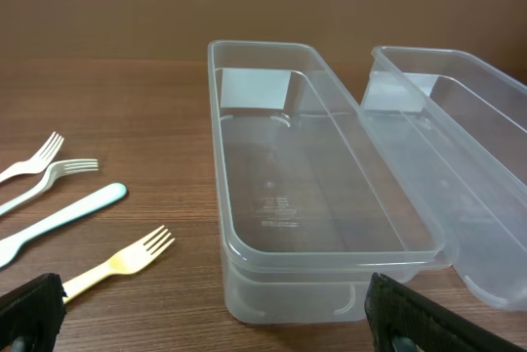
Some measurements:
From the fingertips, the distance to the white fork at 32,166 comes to 12.4 in.
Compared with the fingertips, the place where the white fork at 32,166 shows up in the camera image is higher.
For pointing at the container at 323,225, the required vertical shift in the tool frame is down.
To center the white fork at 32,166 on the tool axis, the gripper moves 7.8 in left and 2.6 in down.
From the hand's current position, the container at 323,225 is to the right.
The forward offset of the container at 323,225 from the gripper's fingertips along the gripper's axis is 7.3 in.
